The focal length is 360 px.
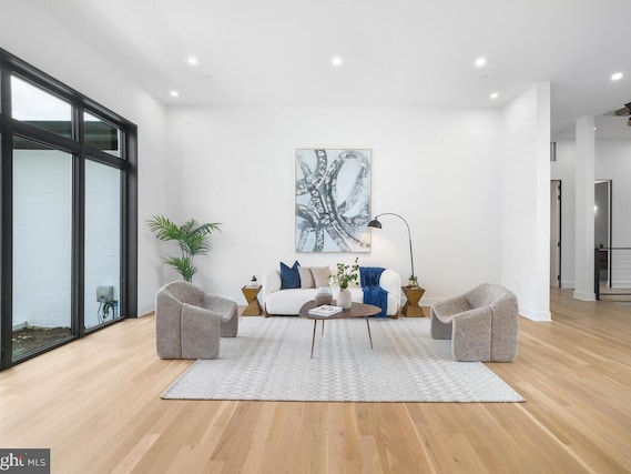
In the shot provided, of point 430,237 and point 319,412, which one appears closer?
point 319,412

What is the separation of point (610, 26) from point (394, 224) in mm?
3664

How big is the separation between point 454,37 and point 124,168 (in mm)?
4703

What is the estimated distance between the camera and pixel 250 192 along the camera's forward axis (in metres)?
6.30

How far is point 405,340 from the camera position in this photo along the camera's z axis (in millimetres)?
4210

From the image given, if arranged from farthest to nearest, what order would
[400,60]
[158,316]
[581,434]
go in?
[400,60] → [158,316] → [581,434]

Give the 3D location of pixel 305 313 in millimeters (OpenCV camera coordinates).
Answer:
(-100, 804, 3813)

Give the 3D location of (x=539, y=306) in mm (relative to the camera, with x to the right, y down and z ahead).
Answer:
(3224, 1004, 5089)

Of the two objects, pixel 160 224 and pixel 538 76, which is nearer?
pixel 538 76

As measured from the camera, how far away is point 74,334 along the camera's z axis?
434 centimetres

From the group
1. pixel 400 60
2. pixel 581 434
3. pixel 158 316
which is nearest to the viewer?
pixel 581 434

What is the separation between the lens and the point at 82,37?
4180mm

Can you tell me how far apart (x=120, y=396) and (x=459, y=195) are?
559 cm

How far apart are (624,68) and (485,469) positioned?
17.9 ft

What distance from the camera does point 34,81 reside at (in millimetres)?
3736

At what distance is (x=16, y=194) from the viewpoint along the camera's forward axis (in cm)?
350

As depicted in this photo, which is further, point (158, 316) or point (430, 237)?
point (430, 237)

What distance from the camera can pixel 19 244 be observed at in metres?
3.54

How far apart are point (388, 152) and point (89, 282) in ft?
15.8

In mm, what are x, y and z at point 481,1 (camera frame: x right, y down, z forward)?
(1558, -2197, 3328)

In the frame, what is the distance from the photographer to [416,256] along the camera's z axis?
20.3 ft

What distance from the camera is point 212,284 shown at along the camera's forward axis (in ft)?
20.7

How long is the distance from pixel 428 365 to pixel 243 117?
4968mm
